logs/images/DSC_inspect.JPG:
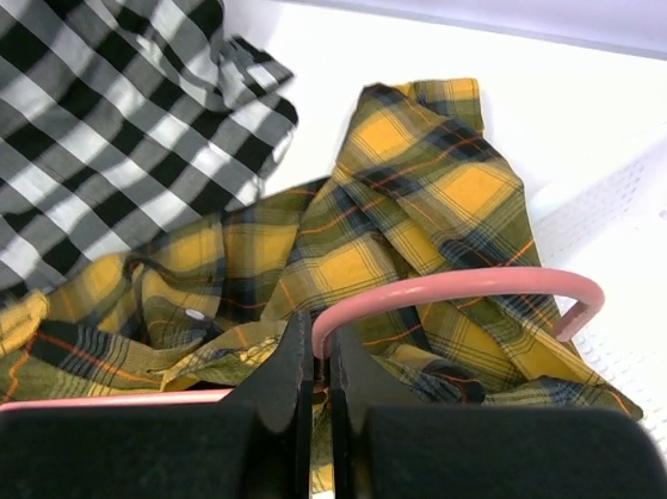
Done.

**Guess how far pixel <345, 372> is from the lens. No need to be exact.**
4 inches

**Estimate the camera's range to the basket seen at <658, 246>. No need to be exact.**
17 inches

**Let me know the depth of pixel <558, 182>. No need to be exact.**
15 inches

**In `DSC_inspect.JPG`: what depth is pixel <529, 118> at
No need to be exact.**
20 inches

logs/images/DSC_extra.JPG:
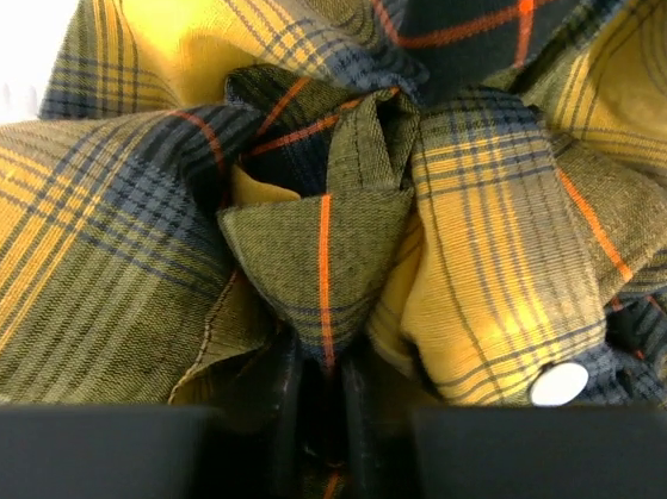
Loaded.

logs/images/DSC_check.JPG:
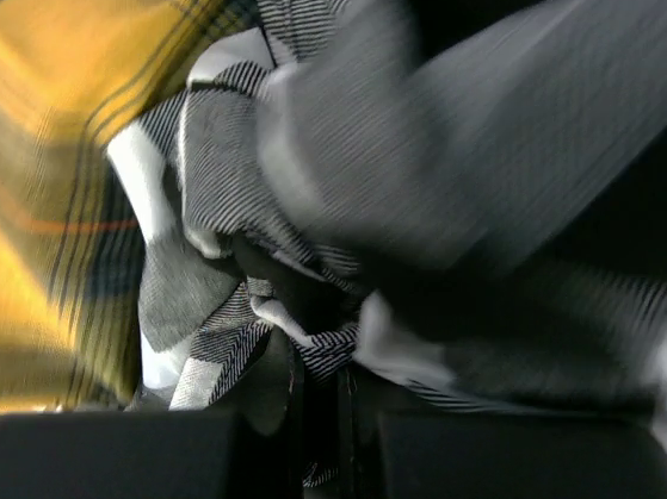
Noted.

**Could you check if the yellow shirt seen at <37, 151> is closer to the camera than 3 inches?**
Nope

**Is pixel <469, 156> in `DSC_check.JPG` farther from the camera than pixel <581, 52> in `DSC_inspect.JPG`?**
Nope

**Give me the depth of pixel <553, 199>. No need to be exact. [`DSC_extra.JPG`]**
4 inches

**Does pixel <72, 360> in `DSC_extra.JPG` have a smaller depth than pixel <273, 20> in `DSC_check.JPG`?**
Yep

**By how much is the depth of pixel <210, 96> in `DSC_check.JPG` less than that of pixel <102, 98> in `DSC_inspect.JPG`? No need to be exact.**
18 inches

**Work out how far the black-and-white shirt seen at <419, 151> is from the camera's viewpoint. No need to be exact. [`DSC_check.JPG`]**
3 inches

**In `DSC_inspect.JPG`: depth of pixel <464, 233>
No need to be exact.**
14 inches

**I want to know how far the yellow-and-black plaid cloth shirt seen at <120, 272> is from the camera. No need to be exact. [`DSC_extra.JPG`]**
4 inches

